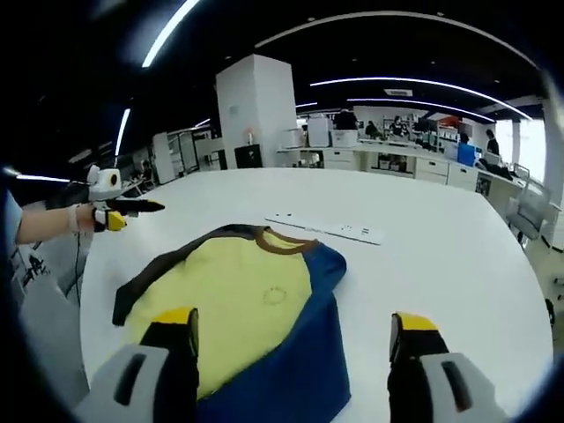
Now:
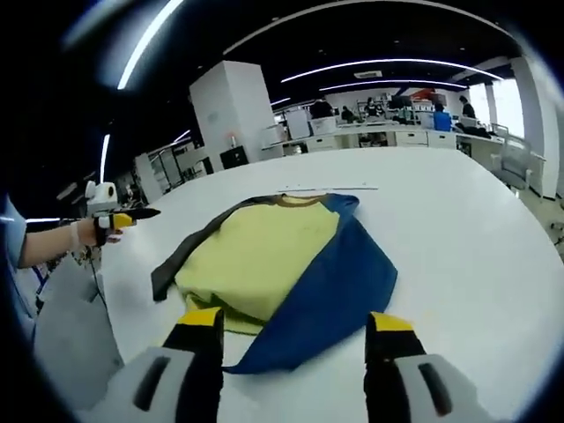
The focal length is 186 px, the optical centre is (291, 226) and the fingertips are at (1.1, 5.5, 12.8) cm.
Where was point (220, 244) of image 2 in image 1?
[184, 280]
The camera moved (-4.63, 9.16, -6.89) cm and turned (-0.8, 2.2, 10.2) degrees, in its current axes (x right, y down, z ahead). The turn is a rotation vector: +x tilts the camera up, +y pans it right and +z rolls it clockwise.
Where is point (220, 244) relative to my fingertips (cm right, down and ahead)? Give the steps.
Match in image 1: (184, 280)
Lens distortion: too large to triangulate
Estimated depth ≈ 33.6 cm
Right of the camera ≈ -13.6 cm
Down from the camera ≈ 3.4 cm
From the fingertips = (right, down, depth) - fingertips = (-13.6, 3.4, 33.6) - (1.1, 5.5, 12.8) = (-14.7, -2.1, 20.8) cm
Between the fingers? no
